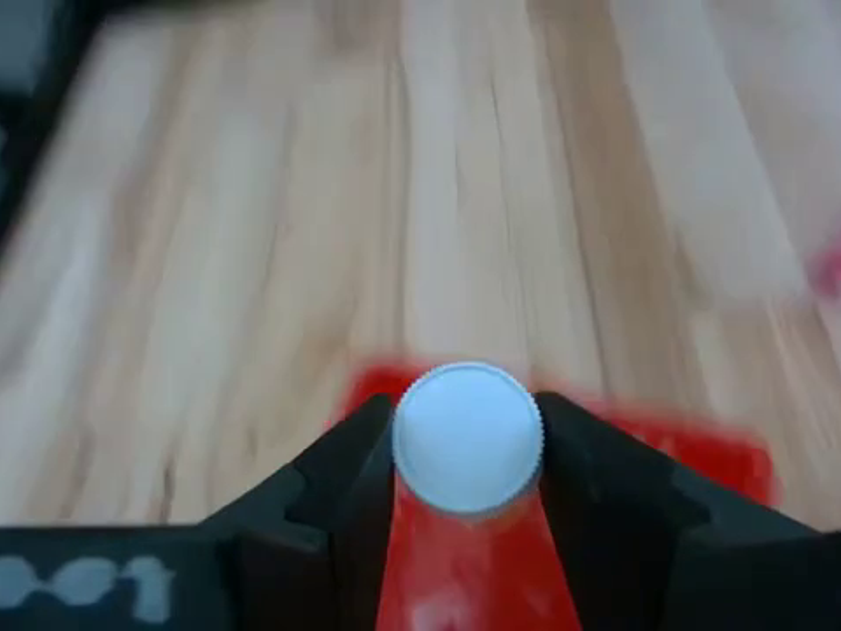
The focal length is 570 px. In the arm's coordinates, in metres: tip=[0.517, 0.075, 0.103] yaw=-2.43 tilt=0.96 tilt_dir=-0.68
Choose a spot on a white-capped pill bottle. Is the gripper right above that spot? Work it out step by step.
White-capped pill bottle: pixel (466, 437)
Going straight down, the gripper lands at: (472, 421)
Offset right in the picture ≈ 0.001 m
Offset up in the picture ≈ -0.008 m
Picture right, in the arm's axes = (cos(yaw), sin(yaw)) = (cos(-2.43), sin(-2.43)) = (-0.757, -0.653)
Picture up, in the arm's axes = (-sin(yaw), cos(yaw)) = (0.653, -0.757)
Move = offset right * picture right + offset up * picture up = 0.001 * (-0.757, -0.653) + (-0.008) * (0.653, -0.757) = (-0.006, 0.005) m
Target = tip + move = (0.517, 0.075) + (-0.006, 0.005) = (0.511, 0.080) m
Length of the move = sqrt((-0.006)^2 + 0.005^2) = 0.008 m
Lined up (within 0.02 m)? 0.008 < 0.02, so yes
